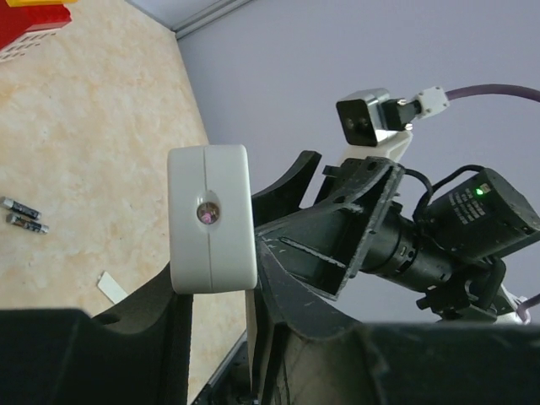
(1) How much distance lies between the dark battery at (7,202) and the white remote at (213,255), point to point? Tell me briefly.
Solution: Looks like 33.5 centimetres.
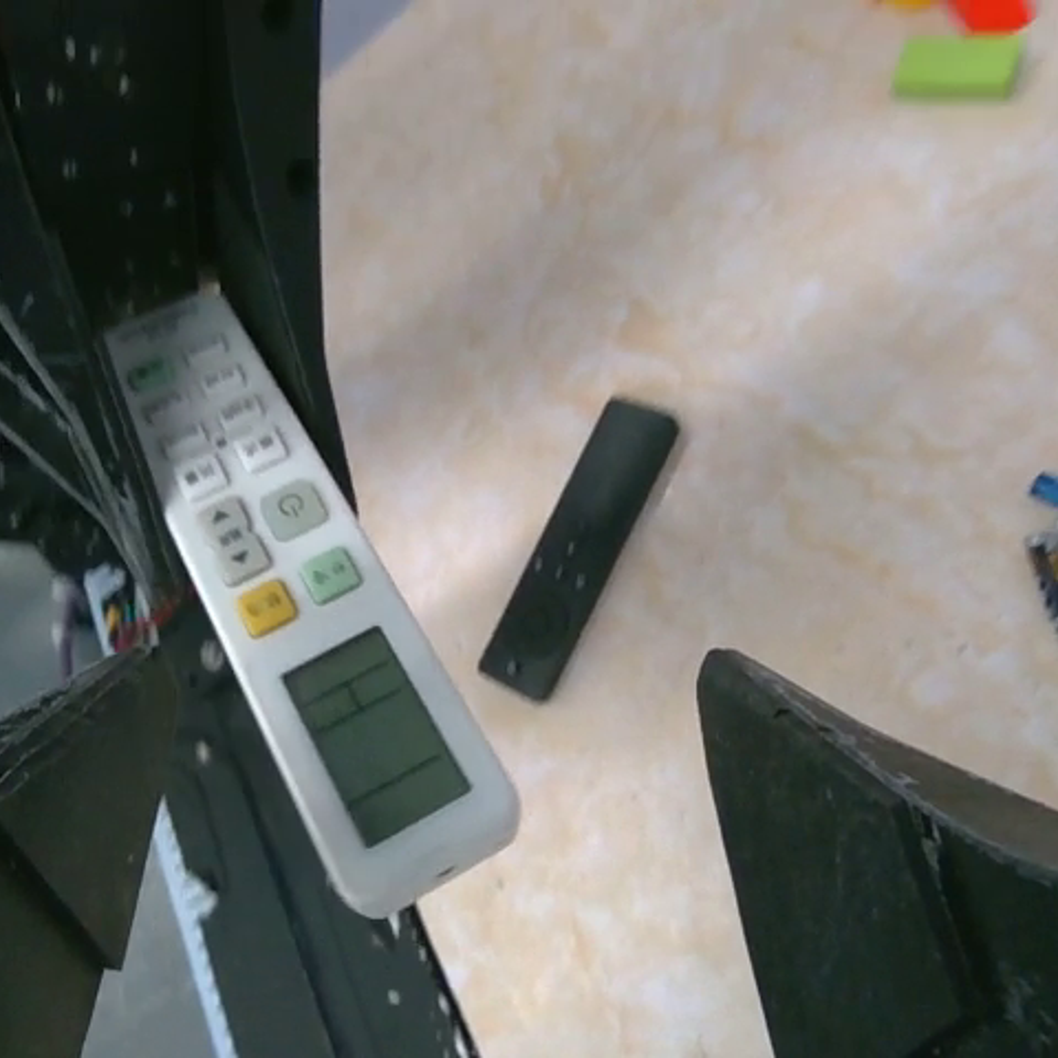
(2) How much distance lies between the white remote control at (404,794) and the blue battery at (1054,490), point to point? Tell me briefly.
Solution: Looks like 31.8 centimetres.
